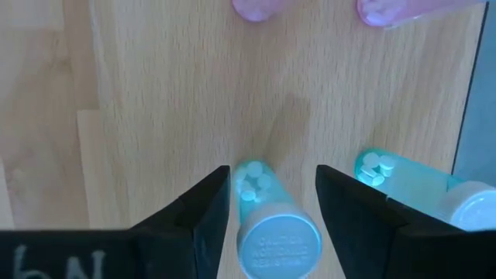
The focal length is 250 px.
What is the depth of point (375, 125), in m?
0.133
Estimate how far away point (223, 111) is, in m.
0.122
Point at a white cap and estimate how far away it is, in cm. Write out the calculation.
Location: (280, 239)
Edges: (237, 241), (321, 241)
Span in pixels = 321 − 237 = 84 px
Actual span ≈ 2.6 cm
Distance = focal length × actual span ÷ span in pixels = 250 × 2.6 ÷ 84 = 7.7 cm
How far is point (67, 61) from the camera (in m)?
0.151
